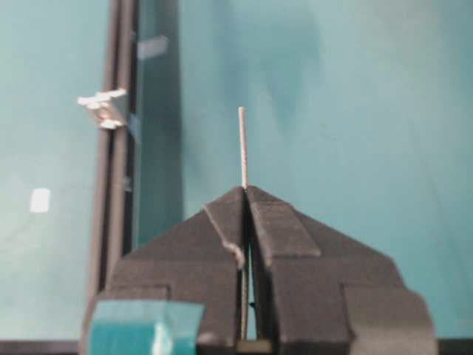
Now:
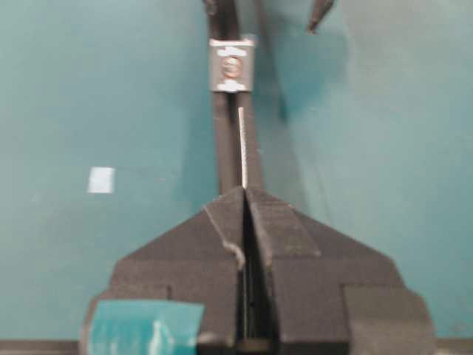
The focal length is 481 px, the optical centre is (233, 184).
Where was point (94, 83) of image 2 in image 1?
[37, 113]
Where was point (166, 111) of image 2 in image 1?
[88, 132]
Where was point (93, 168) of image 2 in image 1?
[34, 190]
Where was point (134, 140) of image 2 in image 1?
[63, 163]
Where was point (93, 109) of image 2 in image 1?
[35, 138]
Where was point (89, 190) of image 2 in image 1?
[32, 210]
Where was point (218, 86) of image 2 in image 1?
[101, 125]
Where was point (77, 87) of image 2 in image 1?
[24, 119]
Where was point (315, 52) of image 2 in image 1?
[213, 51]
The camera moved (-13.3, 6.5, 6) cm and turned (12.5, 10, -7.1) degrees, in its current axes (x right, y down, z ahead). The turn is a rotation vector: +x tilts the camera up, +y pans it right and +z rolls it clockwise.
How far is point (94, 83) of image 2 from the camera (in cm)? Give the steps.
Same point in image 1: (37, 113)
Lens distortion: small
With the camera's turn undone = (37, 113) rotated by (-12.5, -10, 7.1) degrees = (-61, 186)
Shift in x = -61 − 94 = -155 px
Pixels from centre = -61 − 233 = -294 px
Depth = (focal length × move right − pixels from centre × move ahead) / shift = (481 × (-13.3) − (-294) × 6) / (-155) = (-6397.3 − (-1764)) / (-155) = -4633.3 / (-155) = 29.9 cm
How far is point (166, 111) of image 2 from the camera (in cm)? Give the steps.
Same point in image 1: (88, 132)
Lens distortion: small
With the camera's turn undone = (88, 132) rotated by (-12.5, -10, 7.1) degrees = (-7, 213)
Shift in x = -7 − 166 = -173 px
Pixels from centre = -7 − 233 = -240 px
Depth = (focal length × move right − pixels from centre × move ahead) / shift = (481 × (-13.3) − (-240) × 6) / (-173) = (-6397.3 − (-1440)) / (-173) = -4957.3 / (-173) = 28.7 cm
